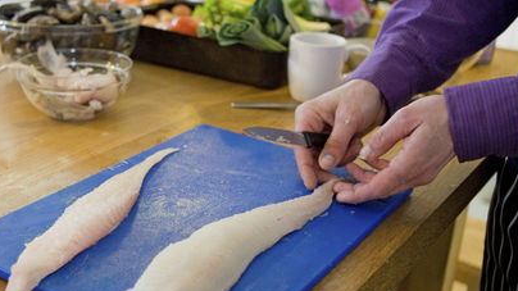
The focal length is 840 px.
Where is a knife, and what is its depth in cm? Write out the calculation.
Pixel: (287, 136)
Opposite edges: (244, 131), (326, 141)
Size in pixels = √((326 − 244)² + (141 − 131)²) = 83 px
Physical size ≈ 11.0 cm
Distance from the camera = focal length × physical size ÷ size in pixels = 840 × 11.0 ÷ 83 = 111.3 cm
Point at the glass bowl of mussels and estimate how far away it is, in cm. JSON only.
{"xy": [63, 26], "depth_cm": 135.3}
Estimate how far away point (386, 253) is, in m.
0.990
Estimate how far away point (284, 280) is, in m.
0.934
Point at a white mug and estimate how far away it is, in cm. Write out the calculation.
Pixel: (317, 63)
Opposite edges: (290, 94), (342, 37)
Size in pixels = √((342 − 290)² + (94 − 37)²) = 77 px
Physical size ≈ 12.4 cm
Distance from the camera = focal length × physical size ÷ size in pixels = 840 × 12.4 ÷ 77 = 135.3 cm
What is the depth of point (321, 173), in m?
1.120
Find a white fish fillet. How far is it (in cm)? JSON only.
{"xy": [210, 264], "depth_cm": 92.2}
